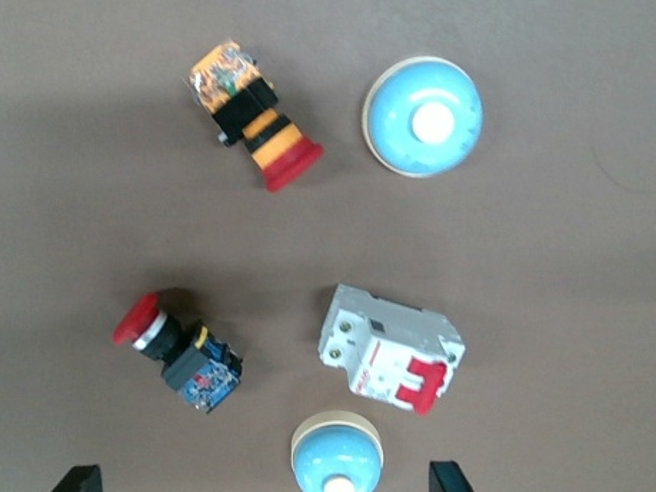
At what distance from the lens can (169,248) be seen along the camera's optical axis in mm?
336

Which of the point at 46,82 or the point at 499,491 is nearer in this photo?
the point at 46,82

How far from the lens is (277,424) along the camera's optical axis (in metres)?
0.378

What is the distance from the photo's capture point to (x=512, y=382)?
1.223 ft

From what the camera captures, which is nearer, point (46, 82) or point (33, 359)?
point (46, 82)

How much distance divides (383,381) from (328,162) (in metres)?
0.128

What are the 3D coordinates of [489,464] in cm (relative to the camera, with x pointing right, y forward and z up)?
(11.5, 39.3, -15.6)

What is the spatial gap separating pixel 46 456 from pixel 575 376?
373 mm

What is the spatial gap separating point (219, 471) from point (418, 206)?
0.234 m

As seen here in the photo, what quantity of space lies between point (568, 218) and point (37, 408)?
0.369 metres

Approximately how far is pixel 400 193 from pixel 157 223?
0.147 m

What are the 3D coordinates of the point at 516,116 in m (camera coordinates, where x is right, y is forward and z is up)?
(0.106, 0.320, 0.073)

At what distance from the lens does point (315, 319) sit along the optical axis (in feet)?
1.163

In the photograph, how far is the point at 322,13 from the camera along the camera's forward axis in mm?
300

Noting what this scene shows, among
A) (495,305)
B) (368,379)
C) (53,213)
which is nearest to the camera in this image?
(368,379)

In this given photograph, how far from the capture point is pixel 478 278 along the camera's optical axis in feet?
1.145

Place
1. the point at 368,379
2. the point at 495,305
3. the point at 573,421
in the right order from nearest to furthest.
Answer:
the point at 368,379 < the point at 495,305 < the point at 573,421

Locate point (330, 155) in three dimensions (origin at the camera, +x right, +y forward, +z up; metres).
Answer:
(0.001, 0.323, 0.052)

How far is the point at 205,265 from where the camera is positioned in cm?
34.0

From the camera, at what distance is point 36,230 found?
32.9 cm

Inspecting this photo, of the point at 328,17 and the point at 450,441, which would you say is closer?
the point at 328,17

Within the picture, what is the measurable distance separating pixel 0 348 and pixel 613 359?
0.406 meters

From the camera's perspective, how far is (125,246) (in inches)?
13.18
